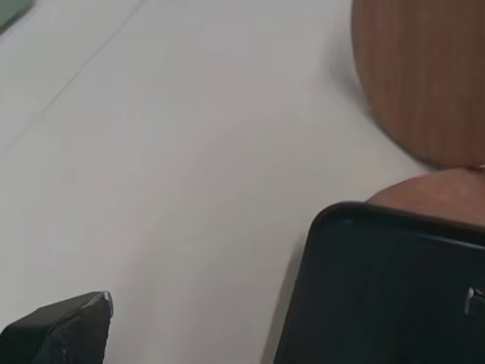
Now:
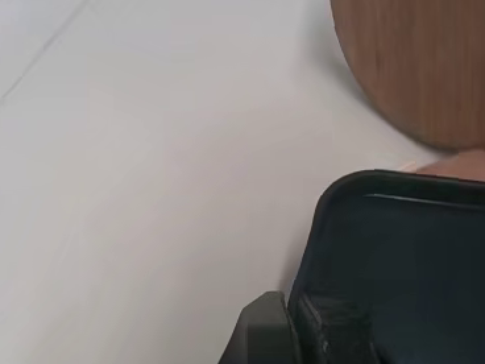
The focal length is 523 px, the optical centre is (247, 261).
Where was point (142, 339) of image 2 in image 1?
[172, 295]
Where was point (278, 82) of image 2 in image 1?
[300, 96]
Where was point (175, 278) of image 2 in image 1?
[202, 250]
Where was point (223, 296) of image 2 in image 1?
[239, 267]
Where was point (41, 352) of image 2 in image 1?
hidden
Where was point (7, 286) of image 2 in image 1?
[63, 244]
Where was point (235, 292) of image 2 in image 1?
[249, 264]
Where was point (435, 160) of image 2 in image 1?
[423, 173]
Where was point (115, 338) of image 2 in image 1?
[150, 292]
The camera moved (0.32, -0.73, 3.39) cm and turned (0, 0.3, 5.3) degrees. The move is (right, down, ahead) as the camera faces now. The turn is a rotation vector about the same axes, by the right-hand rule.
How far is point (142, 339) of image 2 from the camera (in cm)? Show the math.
Match in image 1: (172, 295)
Lens distortion: small
Without the rotation = (172, 295) rotated by (0, -0.3, -5.3) degrees = (173, 302)
Disparity in y = 302 - 339 = -37 px
Pixels from centre = 302 - 261 = 41 px
Depth = (focal length * move down - pixels from centre * move ahead) / disparity = (523 * (-0.73) - 41 * 3.39) / (-37) = (-381.79 - 138.99) / (-37) = -520.78 / (-37) = 14.1 cm
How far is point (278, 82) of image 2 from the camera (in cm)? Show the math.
Match in image 1: (300, 96)
Lens distortion: small
Without the rotation = (300, 96) rotated by (0, -0.3, -5.3) degrees = (282, 92)
Disparity in y = 92 - 82 = 10 px
Pixels from centre = 92 - 261 = -169 px
Depth = (focal length * move down - pixels from centre * move ahead) / disparity = (523 * (-0.73) - (-169) * 3.39) / 10 = (-381.79 - (-572.91)) / 10 = 191.12 / 10 = 19.1 cm
